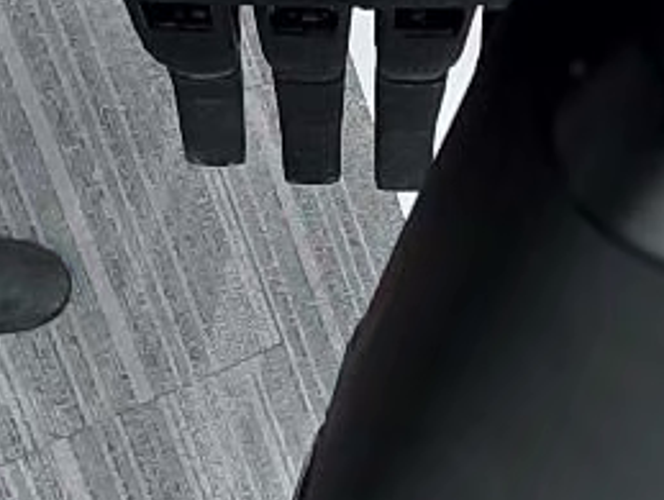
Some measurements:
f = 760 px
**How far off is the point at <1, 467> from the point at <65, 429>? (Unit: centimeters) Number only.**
4.8

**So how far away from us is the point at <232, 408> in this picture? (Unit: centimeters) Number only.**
61.3

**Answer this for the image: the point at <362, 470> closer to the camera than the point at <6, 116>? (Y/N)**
Y.

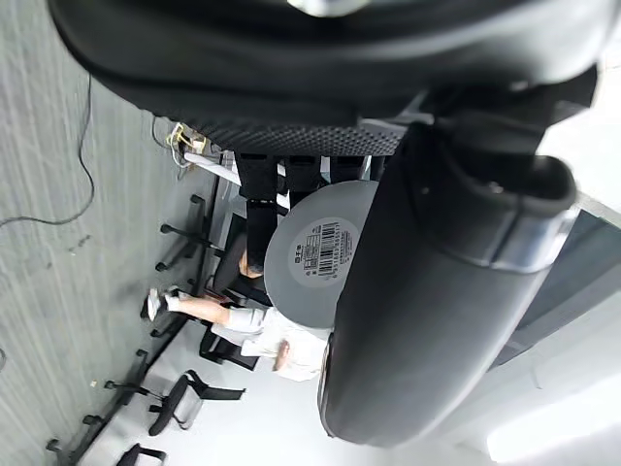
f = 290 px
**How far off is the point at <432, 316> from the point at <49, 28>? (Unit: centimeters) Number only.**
120.1

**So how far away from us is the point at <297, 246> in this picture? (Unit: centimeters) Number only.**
12.3

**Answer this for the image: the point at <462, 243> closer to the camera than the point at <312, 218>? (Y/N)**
Y.

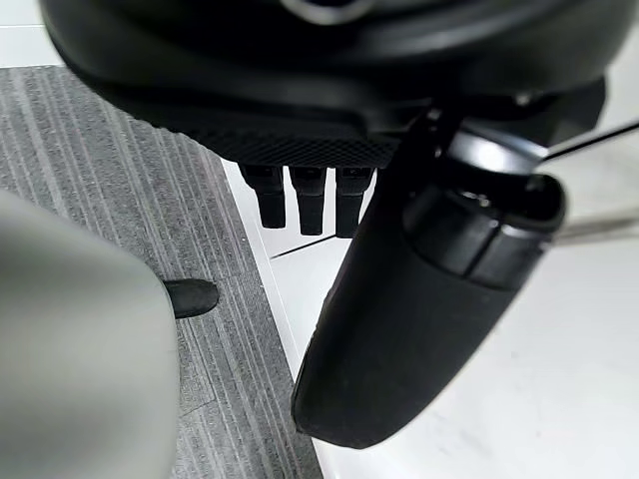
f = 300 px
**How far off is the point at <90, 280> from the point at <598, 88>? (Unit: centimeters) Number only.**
15.5

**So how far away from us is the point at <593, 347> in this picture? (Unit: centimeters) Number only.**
13.3

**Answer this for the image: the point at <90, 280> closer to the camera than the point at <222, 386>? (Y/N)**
Y.

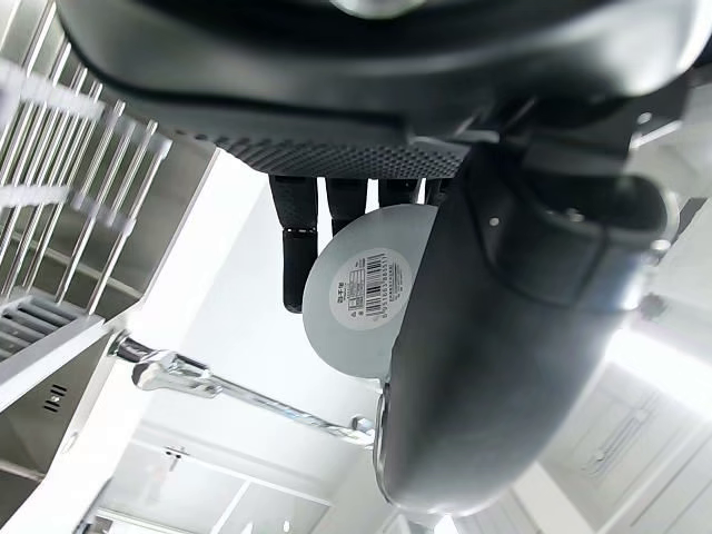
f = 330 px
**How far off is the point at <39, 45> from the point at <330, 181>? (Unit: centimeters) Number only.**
23.0

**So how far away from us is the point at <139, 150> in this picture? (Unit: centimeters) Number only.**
31.7

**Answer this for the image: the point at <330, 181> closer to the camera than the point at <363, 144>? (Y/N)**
N.

